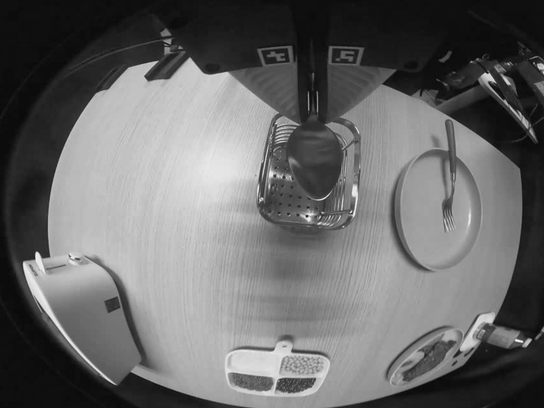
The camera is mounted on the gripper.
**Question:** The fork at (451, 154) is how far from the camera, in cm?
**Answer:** about 23.9 centimeters

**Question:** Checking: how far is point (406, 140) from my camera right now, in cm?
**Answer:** about 27.4 centimeters

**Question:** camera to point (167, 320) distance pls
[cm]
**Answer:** about 22.7 centimeters

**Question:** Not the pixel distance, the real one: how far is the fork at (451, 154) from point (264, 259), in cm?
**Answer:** about 34.1 centimeters

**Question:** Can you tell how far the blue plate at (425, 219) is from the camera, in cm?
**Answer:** about 25.3 centimeters

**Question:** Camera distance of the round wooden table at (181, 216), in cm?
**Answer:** about 24.2 centimeters

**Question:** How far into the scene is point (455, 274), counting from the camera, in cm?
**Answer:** about 25.4 centimeters

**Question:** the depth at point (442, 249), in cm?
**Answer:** about 24.6 centimeters

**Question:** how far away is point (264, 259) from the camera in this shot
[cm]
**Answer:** about 24.5 centimeters

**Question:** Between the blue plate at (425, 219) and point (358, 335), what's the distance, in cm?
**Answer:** about 23.2 centimeters

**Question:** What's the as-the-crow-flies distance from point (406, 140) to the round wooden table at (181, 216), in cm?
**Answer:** about 35.2 centimeters

